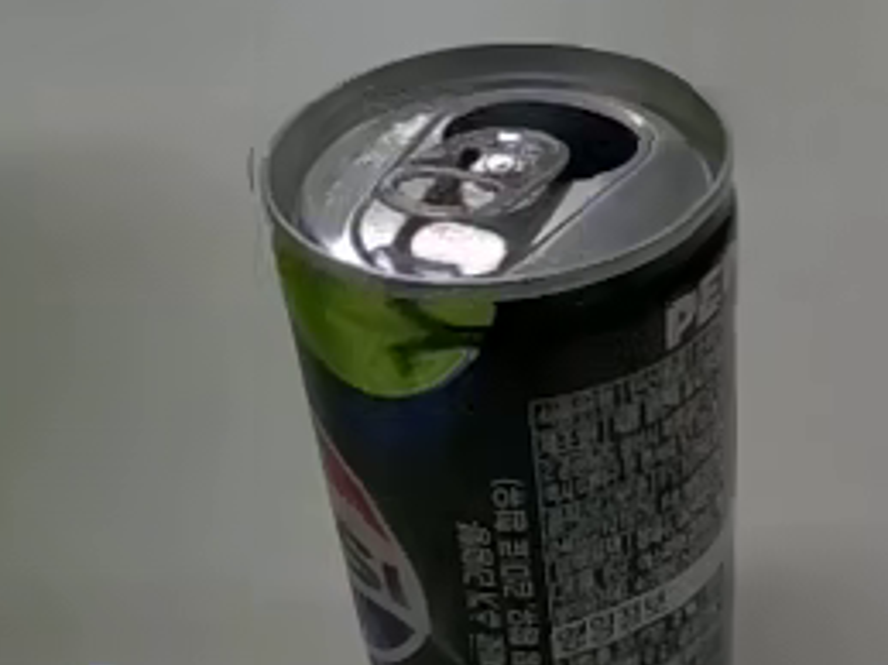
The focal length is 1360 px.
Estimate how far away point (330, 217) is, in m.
0.146
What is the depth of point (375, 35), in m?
0.406
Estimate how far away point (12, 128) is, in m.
0.373
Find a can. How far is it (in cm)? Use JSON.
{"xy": [519, 478], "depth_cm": 14.9}
